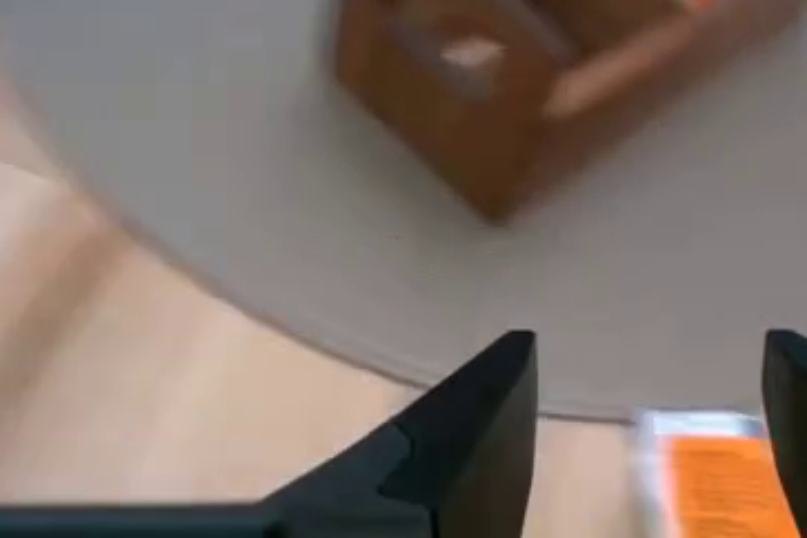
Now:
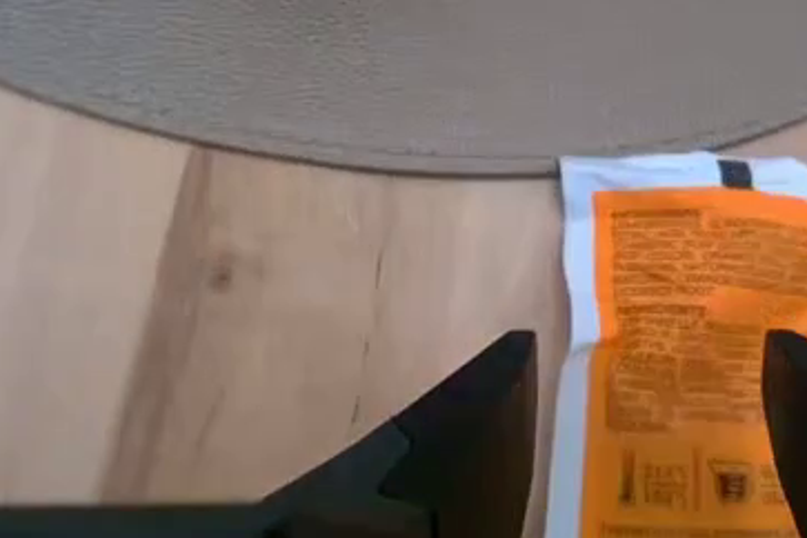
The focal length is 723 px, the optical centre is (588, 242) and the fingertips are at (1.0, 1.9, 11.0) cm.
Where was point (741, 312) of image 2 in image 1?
[773, 529]
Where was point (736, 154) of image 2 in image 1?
[758, 415]
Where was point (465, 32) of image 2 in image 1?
[570, 316]
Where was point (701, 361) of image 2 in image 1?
out of view
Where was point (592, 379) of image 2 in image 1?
out of view
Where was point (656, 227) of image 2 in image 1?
[711, 463]
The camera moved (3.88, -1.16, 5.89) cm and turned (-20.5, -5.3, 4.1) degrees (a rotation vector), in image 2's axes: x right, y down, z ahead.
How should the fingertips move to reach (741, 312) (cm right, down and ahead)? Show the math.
Same point in image 1: (773, 529)
Lens distortion: small
Without the rotation = (773, 529) rotated by (20.5, 5.3, -4.1) degrees = (842, 245)
Disparity in x = 842 - 741 = 101 px
Pixels from centre = 842 - 588 = 254 px
Depth = (focal length * move right - pixels from centre * move ahead) / disparity = (723 * 3.88 - 254 * 5.89) / 101 = (2805.24 - 1496.06) / 101 = 1309.18 / 101 = 13.0 cm
Right of the camera = (x - centre x) * depth / focal length = (741 - 588) * 13.0 / 723 = 2.8 cm
Down from the camera = (y - centre y) * depth / focal length = (312 - 242) * 13.0 / 723 = 1.3 cm
From the fingertips = (right, down, depth) - fingertips = (2.8, 1.3, 13.0) - (1.0, 1.9, 11.0) = (1.8, -0.6, 2.0) cm
If I closed now, would that point be between the fingertips? no
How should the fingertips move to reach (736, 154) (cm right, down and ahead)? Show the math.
Same point in image 1: (758, 415)
Lens distortion: small
Without the rotation = (758, 415) rotated by (20.5, 5.3, -4.1) degrees = (830, 139)
Disparity in x = 830 - 736 = 94 px
Pixels from centre = 830 - 588 = 242 px
Depth = (focal length * move right - pixels from centre * move ahead) / disparity = (723 * 3.88 - 242 * 5.89) / 94 = (2805.24 - 1425.38) / 94 = 1379.86 / 94 = 14.7 cm
Right of the camera = (x - centre x) * depth / focal length = (736 - 588) * 14.7 / 723 = 3.0 cm
Down from the camera = (y - centre y) * depth / focal length = (154 - 242) * 14.7 / 723 = -1.8 cm
From the fingertips = (right, down, depth) - fingertips = (3.0, -1.8, 14.7) - (1.0, 1.9, 11.0) = (2.0, -3.7, 3.7) cm
If I closed now, would that point be between the fingertips? no
